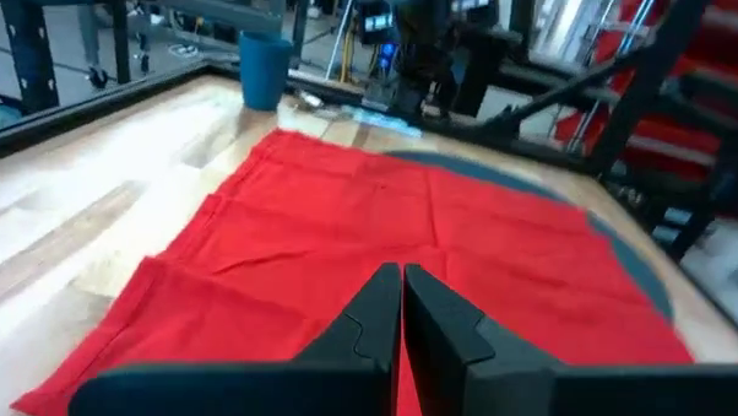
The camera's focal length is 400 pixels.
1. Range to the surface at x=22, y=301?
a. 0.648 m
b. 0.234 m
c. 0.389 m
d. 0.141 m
b
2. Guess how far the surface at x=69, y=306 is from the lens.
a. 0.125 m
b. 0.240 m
b
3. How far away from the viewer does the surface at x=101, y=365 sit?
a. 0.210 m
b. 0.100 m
a
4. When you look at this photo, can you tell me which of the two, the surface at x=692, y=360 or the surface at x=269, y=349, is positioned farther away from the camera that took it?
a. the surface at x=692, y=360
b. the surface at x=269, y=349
a
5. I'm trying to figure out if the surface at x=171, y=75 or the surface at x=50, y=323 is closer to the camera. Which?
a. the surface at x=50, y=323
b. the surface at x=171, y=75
a
